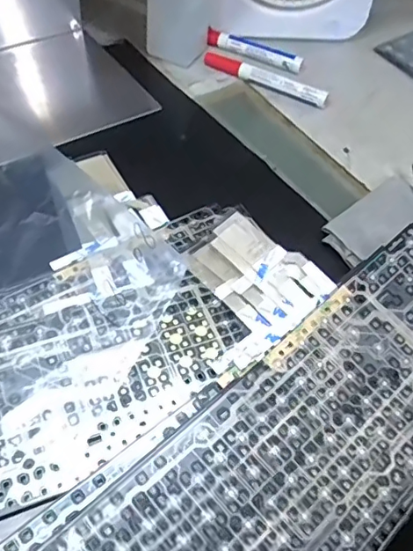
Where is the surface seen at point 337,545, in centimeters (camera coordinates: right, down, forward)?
(7.6, 15.5, 30.0)

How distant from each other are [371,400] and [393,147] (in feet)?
0.943

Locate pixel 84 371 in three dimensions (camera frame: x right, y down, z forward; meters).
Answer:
(-0.080, 0.064, 0.347)

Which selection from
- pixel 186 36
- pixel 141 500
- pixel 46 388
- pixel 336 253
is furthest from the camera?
pixel 186 36

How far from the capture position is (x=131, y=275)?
39.9 centimetres

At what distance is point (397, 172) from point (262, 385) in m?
0.281

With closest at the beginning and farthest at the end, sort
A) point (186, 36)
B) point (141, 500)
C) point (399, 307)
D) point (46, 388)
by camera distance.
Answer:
point (141, 500) < point (46, 388) < point (399, 307) < point (186, 36)

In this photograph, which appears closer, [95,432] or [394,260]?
[95,432]

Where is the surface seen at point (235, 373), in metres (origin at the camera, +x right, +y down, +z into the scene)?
(0.020, 0.066, 0.356)

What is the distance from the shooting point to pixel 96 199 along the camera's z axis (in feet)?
1.450

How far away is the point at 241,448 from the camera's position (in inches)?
12.85

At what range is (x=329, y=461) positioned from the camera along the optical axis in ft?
1.078

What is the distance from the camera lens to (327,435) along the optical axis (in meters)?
0.338

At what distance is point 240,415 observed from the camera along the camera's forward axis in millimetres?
338

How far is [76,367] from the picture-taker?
348mm

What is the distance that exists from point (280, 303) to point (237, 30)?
1.289 feet

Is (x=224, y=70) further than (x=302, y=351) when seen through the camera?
Yes

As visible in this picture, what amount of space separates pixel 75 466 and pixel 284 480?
12.6cm

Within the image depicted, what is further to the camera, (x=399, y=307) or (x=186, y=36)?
(x=186, y=36)

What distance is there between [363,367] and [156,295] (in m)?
0.155

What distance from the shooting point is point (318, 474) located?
32.2 centimetres

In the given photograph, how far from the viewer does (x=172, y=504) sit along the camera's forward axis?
0.302 metres
